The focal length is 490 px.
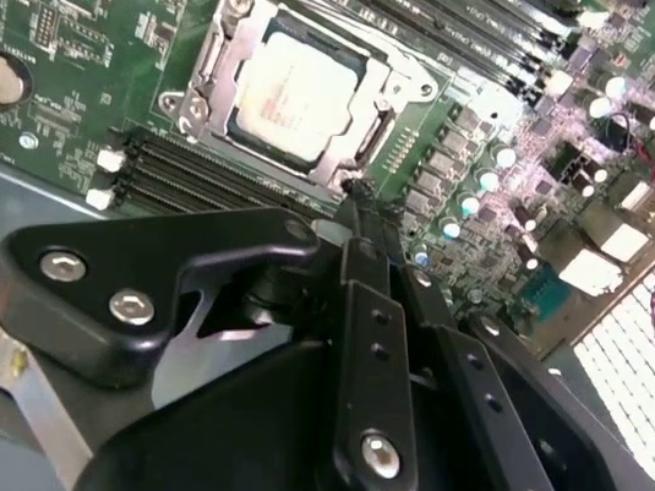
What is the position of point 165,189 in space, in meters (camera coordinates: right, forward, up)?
(-0.075, 0.227, 0.026)

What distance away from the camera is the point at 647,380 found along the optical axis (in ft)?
0.604

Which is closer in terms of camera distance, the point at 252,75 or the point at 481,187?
the point at 252,75

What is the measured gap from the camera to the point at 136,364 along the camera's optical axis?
6.9 cm

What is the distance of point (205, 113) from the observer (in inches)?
8.06

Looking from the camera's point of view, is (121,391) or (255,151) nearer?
(121,391)

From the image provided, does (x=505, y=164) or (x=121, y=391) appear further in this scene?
(x=505, y=164)

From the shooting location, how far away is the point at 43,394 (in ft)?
0.225

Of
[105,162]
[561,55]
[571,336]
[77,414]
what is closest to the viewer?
[77,414]

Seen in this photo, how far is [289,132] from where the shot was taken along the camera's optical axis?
0.206 meters

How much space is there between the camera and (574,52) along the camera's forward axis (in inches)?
6.97

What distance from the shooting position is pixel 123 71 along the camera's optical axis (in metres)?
0.203

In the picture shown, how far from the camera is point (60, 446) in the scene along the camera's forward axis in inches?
2.63

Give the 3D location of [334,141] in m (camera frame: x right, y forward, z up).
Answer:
(0.003, 0.208, 0.044)

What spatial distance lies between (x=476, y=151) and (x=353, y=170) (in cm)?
5.6

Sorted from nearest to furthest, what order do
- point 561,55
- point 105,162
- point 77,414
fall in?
point 77,414, point 561,55, point 105,162

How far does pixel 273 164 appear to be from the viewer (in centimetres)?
21.6

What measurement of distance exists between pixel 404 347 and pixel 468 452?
2.1 centimetres

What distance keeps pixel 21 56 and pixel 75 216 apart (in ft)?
0.229

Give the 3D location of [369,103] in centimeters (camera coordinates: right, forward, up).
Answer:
(1.7, 20.0, 5.8)

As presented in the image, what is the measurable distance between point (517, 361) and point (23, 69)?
0.218m

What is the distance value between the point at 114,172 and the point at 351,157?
0.339 feet

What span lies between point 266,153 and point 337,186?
0.114 feet
